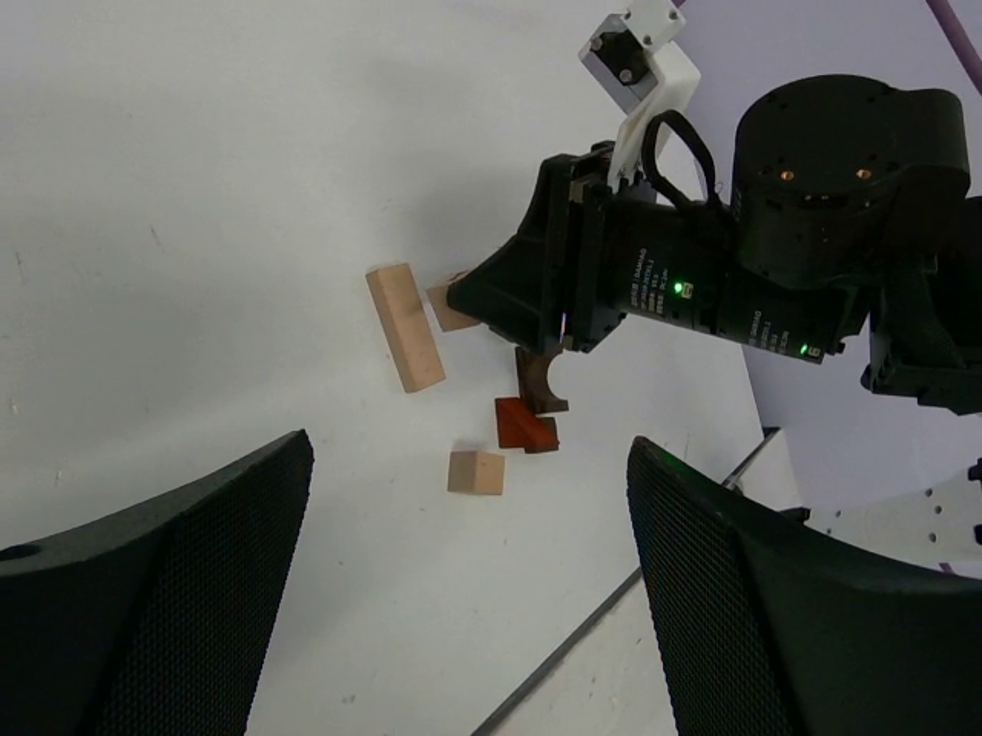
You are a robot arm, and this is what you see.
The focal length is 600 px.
Q: Relative to the gripper in the camera image, which side does the long tan block at (393, 290) leave unoccupied, right or left?
(1) left (2) right
A: 2
Q: Would pushing the long tan block at (393, 290) toward the gripper mean moving it leftward in the camera's view?
(1) yes (2) no
A: 2
Q: For a loop over y counting down from height-1 in top-left-origin pixel coordinates, which is reached first, the long tan block at (393, 290) or the tan cube at (476, 471)?
(1) the tan cube (2) the long tan block
A: 1
